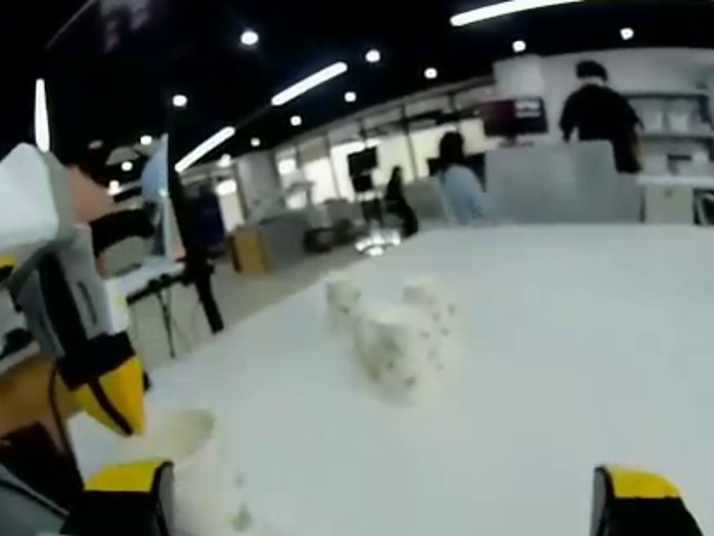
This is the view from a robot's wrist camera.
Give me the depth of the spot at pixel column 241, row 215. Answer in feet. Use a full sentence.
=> The range from the camera to the spot at pixel column 241, row 215 is 17.1 feet.
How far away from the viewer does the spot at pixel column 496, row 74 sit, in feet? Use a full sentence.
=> From where the picture was taken, the spot at pixel column 496, row 74 is about 14.2 feet away.
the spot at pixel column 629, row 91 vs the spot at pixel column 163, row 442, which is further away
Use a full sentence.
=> In terms of distance to the camera, between the spot at pixel column 629, row 91 and the spot at pixel column 163, row 442 the larger belongs to the spot at pixel column 629, row 91.
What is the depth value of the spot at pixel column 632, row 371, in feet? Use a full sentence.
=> From the lens, the spot at pixel column 632, row 371 is about 0.9 feet away.
